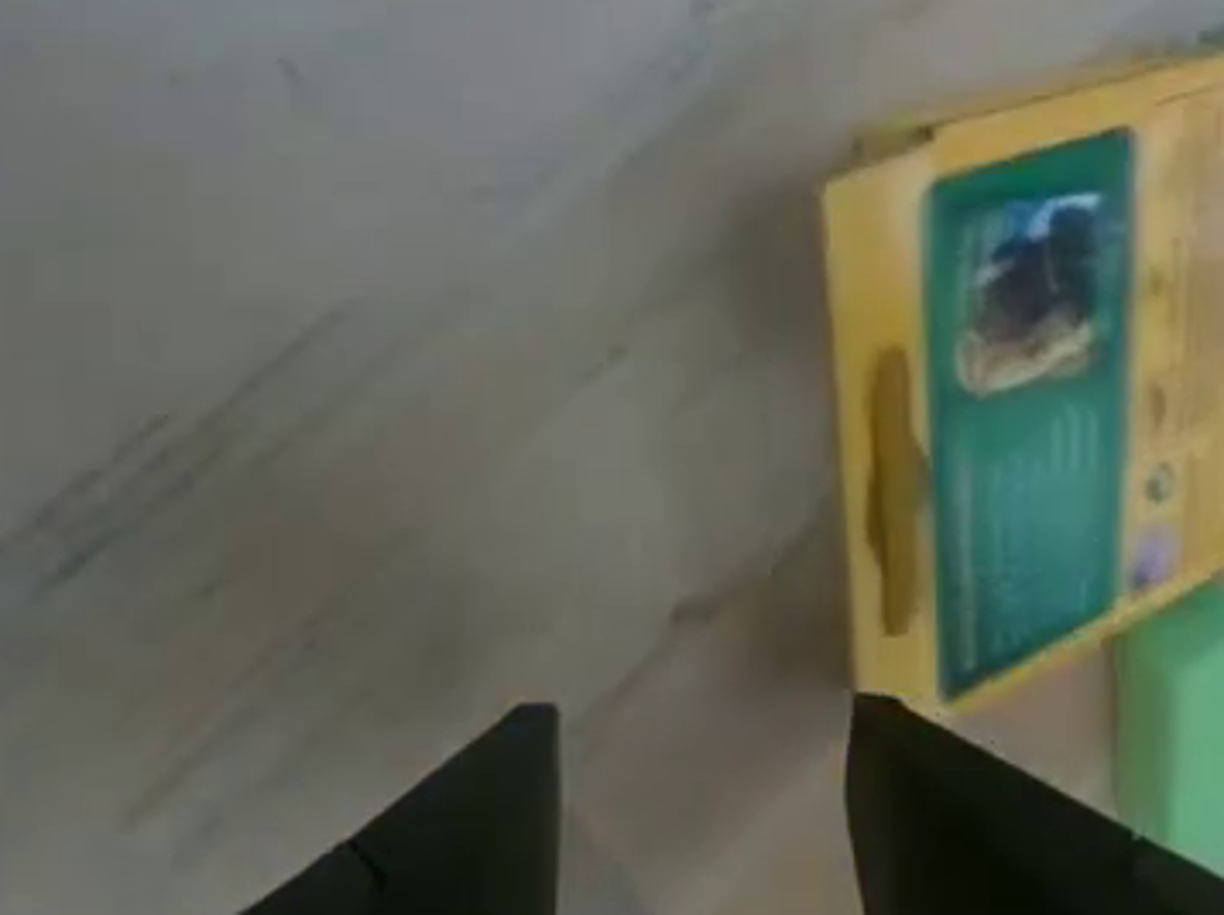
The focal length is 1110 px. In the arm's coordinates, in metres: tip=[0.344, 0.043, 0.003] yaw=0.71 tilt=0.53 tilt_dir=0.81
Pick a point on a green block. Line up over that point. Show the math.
Green block: pixel (1191, 656)
Going straight down, the gripper lands at: (630, 682)
Gap right in the picture: about 0.095 m
Gap up in the picture: about -0.014 m (as if seen from straight overhead; perspective puts the point's pixel above the landing spot)
Picture right, in the arm's axes = (cos(yaw), sin(yaw)) = (cos(0.71), sin(0.71)) = (0.758, 0.652)
Picture up, in the arm's axes = (-sin(yaw), cos(yaw)) = (-0.652, 0.758)
Move = gap right * picture right + gap up * picture up = 0.095 * (0.758, 0.652) + (-0.014) * (-0.652, 0.758) = (0.081, 0.051) m
Target = tip + move = (0.344, 0.043) + (0.081, 0.051) = (0.425, 0.094) m
Length of the move = sqrt(0.081^2 + 0.051^2) = 0.096 m
Lined up before the move (within 0.02 m)? 0.096 >= 0.02, so no
